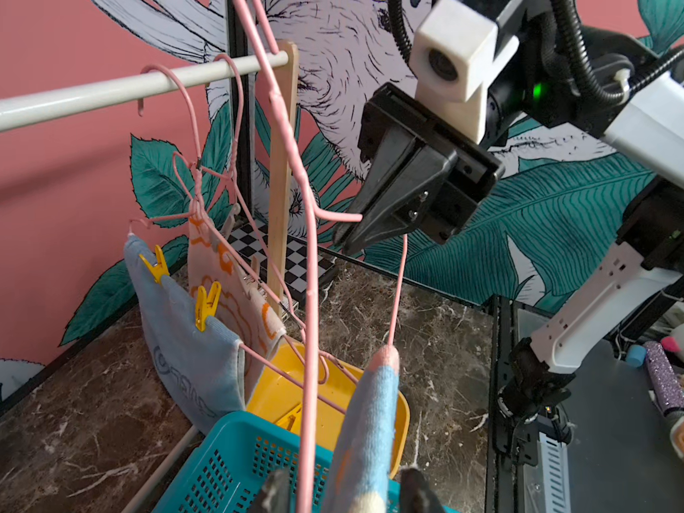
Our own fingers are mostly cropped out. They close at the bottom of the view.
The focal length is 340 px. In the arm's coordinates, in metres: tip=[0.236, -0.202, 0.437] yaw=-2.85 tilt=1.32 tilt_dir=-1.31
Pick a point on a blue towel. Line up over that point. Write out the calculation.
Blue towel: pixel (180, 344)
Going straight down, the gripper lands at: (338, 491)
Offset right in the picture ≈ -0.181 m
Offset up in the picture ≈ 0.249 m
Picture right, in the arm's axes = (cos(yaw), sin(yaw)) = (cos(-2.85), sin(-2.85)) = (-0.958, -0.287)
Picture up, in the arm's axes = (-sin(yaw), cos(yaw)) = (0.287, -0.958)
Move = offset right × picture right + offset up × picture up = -0.181 × (-0.958, -0.287) + 0.249 × (0.287, -0.958) = (0.245, -0.187) m
New position = tip + move = (0.236, -0.202) + (0.245, -0.187) = (0.481, -0.389) m
Length of the move = √(0.245² + (-0.187)²) = 0.308 m
Lined up before moving (within 0.02 m)? 0.308 ≥ 0.02, so no
